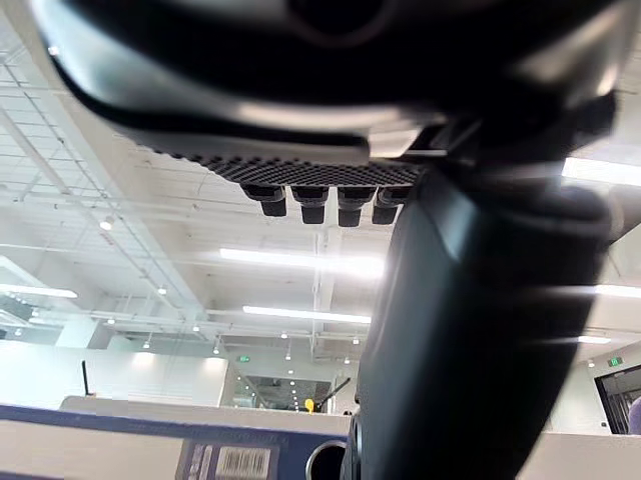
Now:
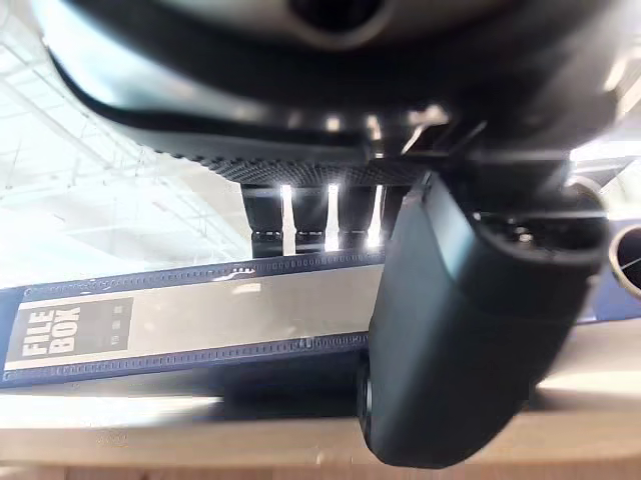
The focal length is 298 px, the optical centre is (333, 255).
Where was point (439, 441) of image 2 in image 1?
on the gripper
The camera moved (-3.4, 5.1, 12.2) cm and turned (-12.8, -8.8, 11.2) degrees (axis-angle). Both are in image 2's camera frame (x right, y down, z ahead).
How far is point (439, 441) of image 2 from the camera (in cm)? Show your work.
Match in image 1: it moves with the camera, so can't triangulate
Depth ~ 6.2 cm
